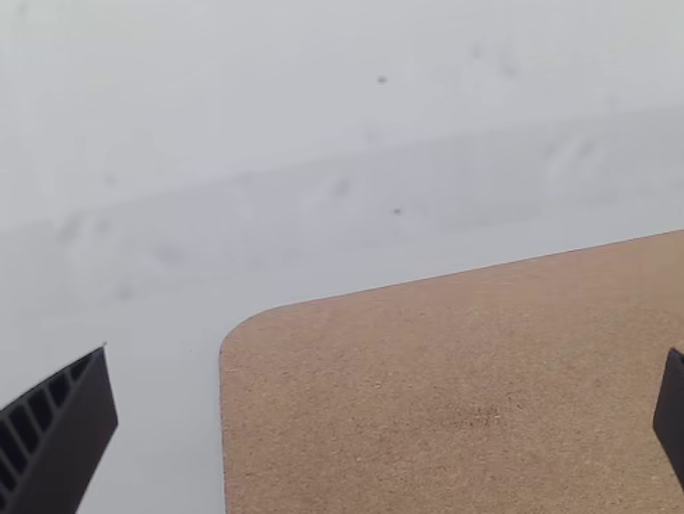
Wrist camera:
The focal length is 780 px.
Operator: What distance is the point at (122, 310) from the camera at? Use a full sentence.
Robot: Seen from the camera, the point at (122, 310) lies at a depth of 47.9 cm.
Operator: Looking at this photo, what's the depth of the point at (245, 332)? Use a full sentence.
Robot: The point at (245, 332) lies at roughly 44.0 cm from the camera.
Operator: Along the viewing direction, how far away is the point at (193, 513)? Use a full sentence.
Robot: The distance between the lens and the point at (193, 513) is 33.9 cm.
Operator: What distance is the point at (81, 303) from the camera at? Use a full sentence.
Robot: The point at (81, 303) is at a depth of 81.0 cm.
